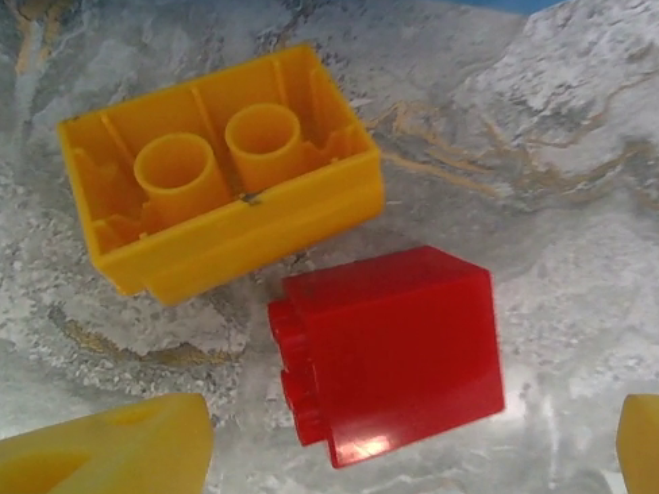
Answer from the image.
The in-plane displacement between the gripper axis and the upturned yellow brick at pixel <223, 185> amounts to 3.4 centimetres left and 3.6 centimetres up.
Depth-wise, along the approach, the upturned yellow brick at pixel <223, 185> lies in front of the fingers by 2.0 centimetres.
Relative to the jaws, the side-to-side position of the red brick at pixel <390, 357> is 0.4 centimetres left.
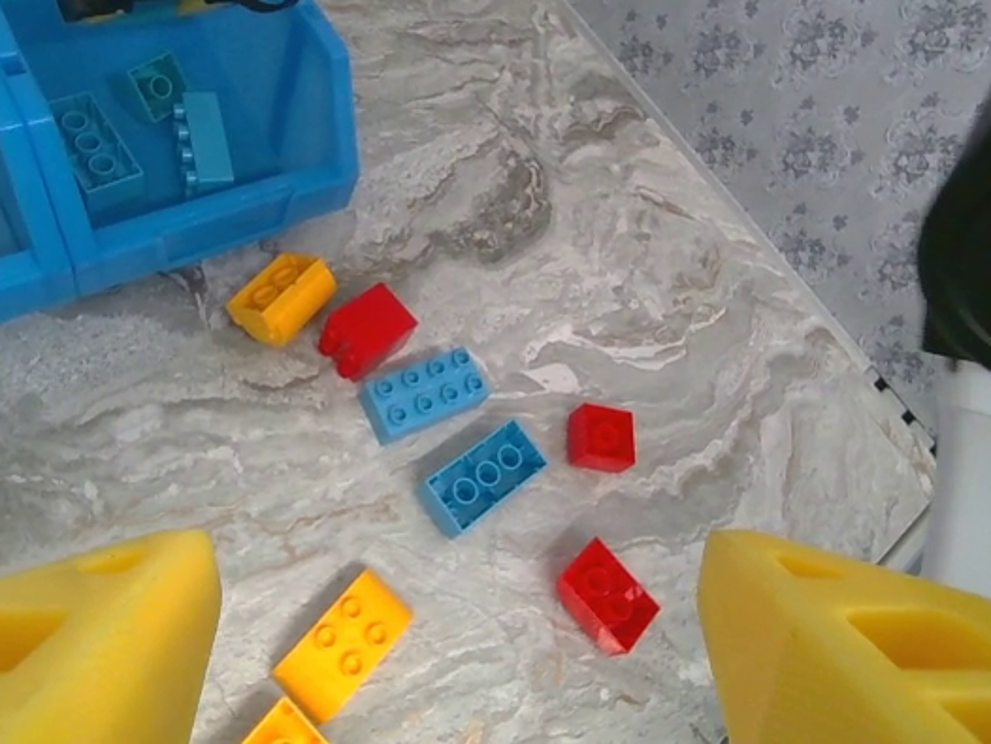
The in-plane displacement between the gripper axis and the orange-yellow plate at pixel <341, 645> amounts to 5.0 centimetres left and 20.7 centimetres down.
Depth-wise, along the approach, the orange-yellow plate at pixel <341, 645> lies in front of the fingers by 15.5 centimetres.
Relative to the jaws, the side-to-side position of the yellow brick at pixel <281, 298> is 8.9 centimetres left.
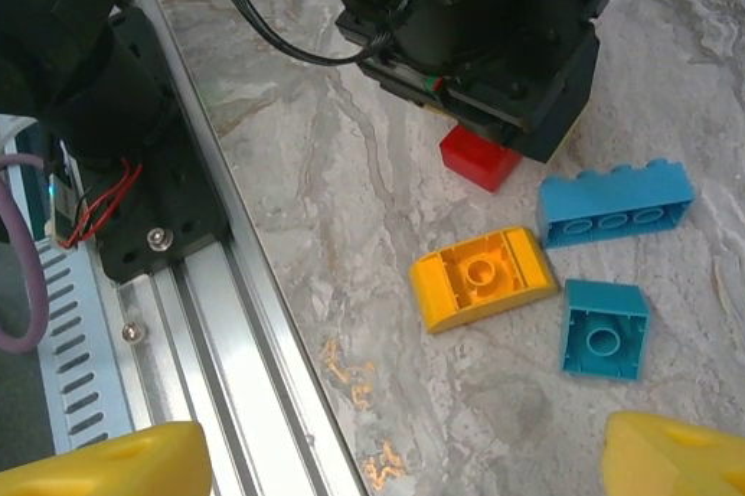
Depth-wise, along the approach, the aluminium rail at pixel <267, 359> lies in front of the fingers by 15.2 centimetres.
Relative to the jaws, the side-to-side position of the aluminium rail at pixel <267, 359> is 6.4 centimetres left.
